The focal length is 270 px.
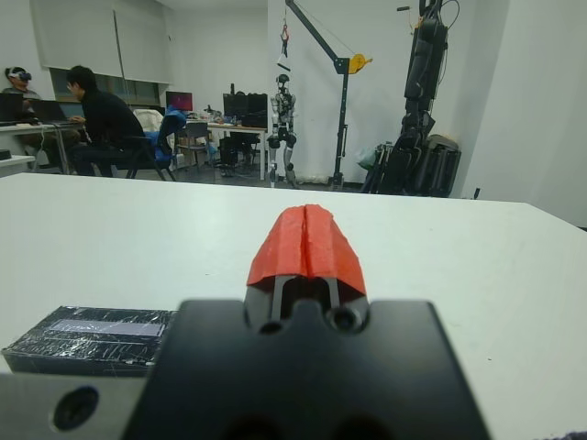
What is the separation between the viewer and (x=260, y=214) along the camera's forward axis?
528 millimetres

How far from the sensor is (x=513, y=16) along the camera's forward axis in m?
1.999

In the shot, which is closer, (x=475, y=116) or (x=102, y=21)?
(x=475, y=116)

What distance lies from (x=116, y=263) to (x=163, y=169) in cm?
267.2

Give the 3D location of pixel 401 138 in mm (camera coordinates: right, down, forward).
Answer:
(664, -666, 1840)

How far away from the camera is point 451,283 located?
1.127 ft

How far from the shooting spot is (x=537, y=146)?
7.441 ft

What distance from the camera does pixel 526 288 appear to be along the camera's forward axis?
346 mm

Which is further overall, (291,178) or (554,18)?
(291,178)

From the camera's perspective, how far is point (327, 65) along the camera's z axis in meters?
2.821

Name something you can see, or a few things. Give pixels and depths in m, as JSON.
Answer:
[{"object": "hoist", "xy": [317, 38], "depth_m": 2.539}]

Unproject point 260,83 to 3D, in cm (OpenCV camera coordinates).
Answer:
(-53.1, -192.1, 341.0)

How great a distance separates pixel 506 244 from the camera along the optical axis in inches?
18.65

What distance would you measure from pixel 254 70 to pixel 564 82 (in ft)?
10.056

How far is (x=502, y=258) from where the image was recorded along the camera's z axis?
1.369 ft

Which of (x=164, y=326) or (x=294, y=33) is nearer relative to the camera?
(x=164, y=326)

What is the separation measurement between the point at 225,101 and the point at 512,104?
2.943 m
